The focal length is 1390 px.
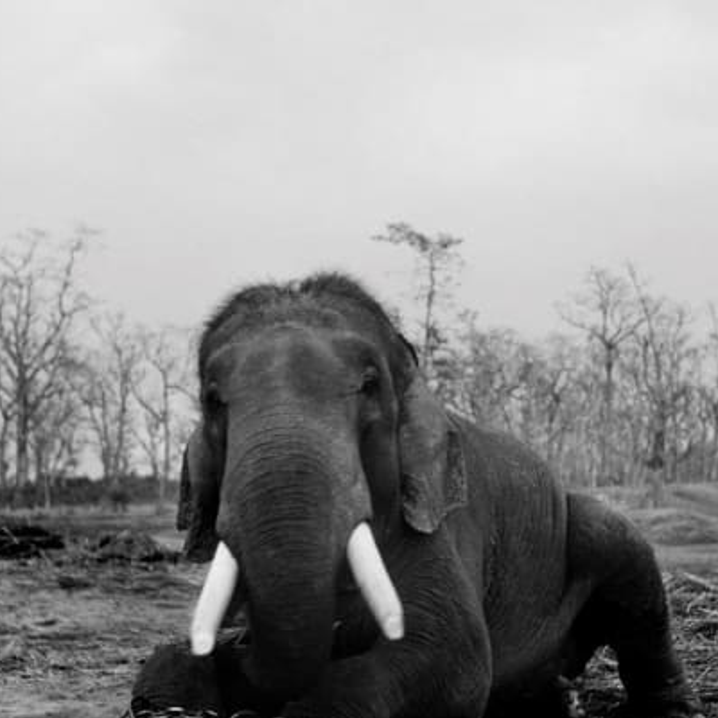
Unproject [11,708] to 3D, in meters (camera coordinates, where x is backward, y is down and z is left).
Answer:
(-8.07, 2.02, 2.01)

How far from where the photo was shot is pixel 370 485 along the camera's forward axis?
5901 millimetres

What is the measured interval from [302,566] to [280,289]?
1.64 metres

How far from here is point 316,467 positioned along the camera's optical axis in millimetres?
5174

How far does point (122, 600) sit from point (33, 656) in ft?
15.4

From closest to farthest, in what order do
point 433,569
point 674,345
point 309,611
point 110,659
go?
point 309,611, point 433,569, point 110,659, point 674,345

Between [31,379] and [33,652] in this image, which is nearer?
[33,652]

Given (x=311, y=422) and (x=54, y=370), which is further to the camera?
(x=54, y=370)

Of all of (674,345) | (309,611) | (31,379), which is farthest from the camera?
(674,345)

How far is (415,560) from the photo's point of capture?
5959 mm

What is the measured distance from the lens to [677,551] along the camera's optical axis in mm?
29076

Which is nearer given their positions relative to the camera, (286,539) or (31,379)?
(286,539)

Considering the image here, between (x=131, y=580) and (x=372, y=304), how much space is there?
11970 millimetres

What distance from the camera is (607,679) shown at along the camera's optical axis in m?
9.05

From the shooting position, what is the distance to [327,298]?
619 cm

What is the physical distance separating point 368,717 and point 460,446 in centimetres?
177

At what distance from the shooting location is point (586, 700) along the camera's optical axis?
8131mm

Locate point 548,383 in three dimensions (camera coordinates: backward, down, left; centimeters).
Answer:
(-7940, 139, -1085)

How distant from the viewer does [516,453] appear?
762cm

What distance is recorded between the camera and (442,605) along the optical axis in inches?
230

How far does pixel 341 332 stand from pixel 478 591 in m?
1.53

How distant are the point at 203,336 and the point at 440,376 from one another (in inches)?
1652

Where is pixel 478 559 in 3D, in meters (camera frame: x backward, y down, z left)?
(-6.69, 0.97, -0.58)
